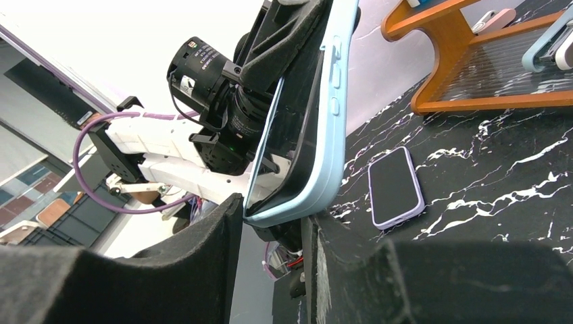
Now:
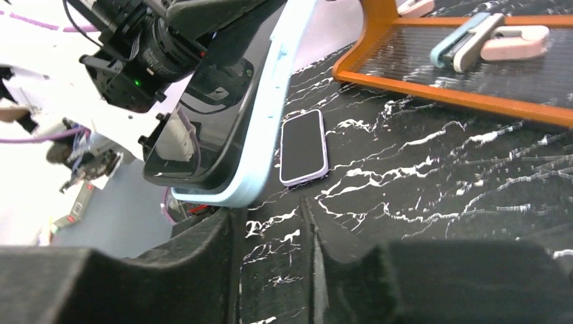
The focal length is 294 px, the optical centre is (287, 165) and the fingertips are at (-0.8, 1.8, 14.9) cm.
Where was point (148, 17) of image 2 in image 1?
[232, 91]
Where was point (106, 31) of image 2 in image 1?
[203, 111]
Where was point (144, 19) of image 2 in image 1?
[229, 94]
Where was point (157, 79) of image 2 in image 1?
[246, 140]
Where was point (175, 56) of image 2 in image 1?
[255, 115]
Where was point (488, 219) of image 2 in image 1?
out of view
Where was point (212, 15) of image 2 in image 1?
[273, 63]
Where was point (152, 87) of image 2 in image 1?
[243, 149]
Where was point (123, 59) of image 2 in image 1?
[217, 129]
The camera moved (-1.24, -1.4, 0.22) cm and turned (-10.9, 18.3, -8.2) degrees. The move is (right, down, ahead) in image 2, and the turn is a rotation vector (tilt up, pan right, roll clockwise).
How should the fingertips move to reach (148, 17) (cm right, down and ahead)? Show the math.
Match in image 1: (232, 91)
Lens distortion: small, but the parallax is too slight for a reliable depth
Depth ≈ 24.6 cm
Right of the camera = (x − centre x) × depth / focal length = (148 − 287) × 24.6 / 294 = -11.6 cm
Down from the camera = (y − centre y) × depth / focal length = (17 − 165) × 24.6 / 294 = -12.4 cm
From the fingertips = (right, down, depth) − fingertips = (-11.6, -12.4, 24.6) − (-0.8, 1.8, 14.9) = (-10.8, -14.2, 9.7) cm
Would the fingertips close on that exact spot? no
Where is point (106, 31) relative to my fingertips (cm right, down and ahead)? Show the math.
Match in image 1: (203, 111)
Lens distortion: small, but the parallax is too slight for a reliable depth
Depth ≈ 25.1 cm
Right of the camera ≈ -15.6 cm
Down from the camera ≈ -11.6 cm
From the fingertips = (right, down, depth) − fingertips = (-15.6, -11.6, 25.1) − (-0.8, 1.8, 14.9) = (-14.8, -13.4, 10.2) cm
Would the fingertips close on that exact spot? no
